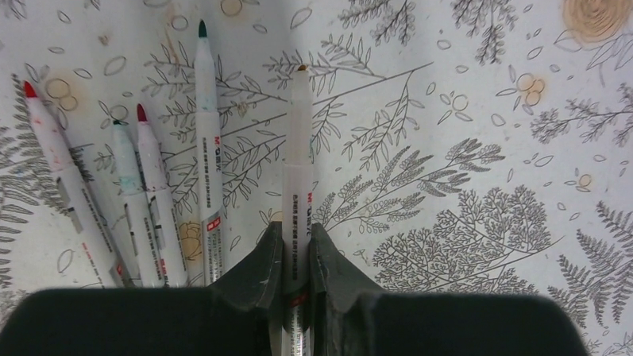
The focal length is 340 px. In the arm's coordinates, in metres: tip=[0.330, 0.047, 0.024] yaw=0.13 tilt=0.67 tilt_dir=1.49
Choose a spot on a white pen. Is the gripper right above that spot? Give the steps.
White pen: pixel (136, 205)
Spot straight below the gripper: (297, 231)
Error right in the picture ≈ -0.069 m
Error up in the picture ≈ 0.012 m
Picture right, in the arm's axes = (cos(yaw), sin(yaw)) = (cos(0.13), sin(0.13)) = (0.992, 0.130)
Picture up, in the arm's axes = (-sin(yaw), cos(yaw)) = (-0.130, 0.992)
Move = error right × picture right + error up × picture up = -0.069 × (0.992, 0.130) + 0.012 × (-0.130, 0.992) = (-0.070, 0.003) m
Target = tip + move = (0.330, 0.047) + (-0.070, 0.003) = (0.260, 0.050) m
Distance to move = √((-0.070)² + 0.003²) = 0.070 m
Lined up (within 0.02 m)? 0.070 ≥ 0.02, so no
